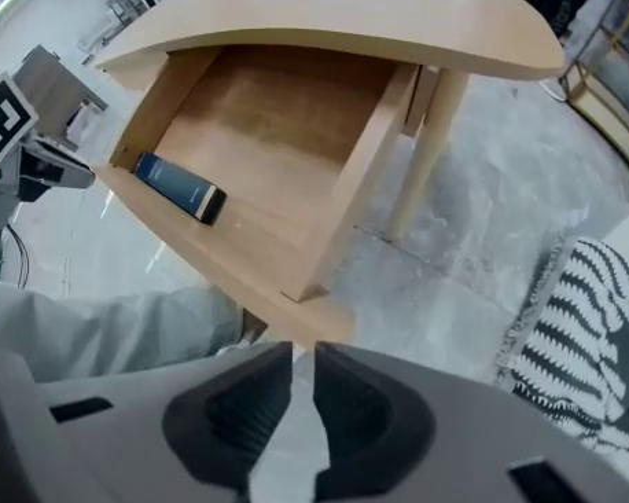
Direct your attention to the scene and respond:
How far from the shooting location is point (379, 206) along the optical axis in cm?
51.7

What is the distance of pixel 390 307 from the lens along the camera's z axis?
478mm

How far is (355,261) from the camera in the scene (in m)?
0.507

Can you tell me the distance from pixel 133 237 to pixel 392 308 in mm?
880

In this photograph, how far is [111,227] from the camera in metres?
0.643

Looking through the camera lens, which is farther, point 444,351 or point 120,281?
point 120,281

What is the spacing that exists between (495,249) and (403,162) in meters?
0.344

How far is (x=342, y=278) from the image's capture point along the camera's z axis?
0.503 metres

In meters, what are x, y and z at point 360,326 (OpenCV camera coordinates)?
(0.110, 0.178, 0.478)

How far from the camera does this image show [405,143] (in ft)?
1.739

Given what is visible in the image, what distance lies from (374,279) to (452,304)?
0.209 m

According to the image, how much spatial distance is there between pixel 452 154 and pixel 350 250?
0.430 meters

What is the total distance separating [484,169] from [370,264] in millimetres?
461

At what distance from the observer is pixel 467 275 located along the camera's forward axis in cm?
46.8

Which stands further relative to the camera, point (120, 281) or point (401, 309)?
point (120, 281)

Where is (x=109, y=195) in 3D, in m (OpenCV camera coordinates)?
(-0.941, -0.248, 0.684)

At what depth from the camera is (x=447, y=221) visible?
1.621 feet

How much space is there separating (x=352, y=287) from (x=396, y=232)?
16.5 centimetres

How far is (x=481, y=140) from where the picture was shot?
0.518m

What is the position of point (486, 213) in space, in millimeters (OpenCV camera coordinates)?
(478, -99, 482)
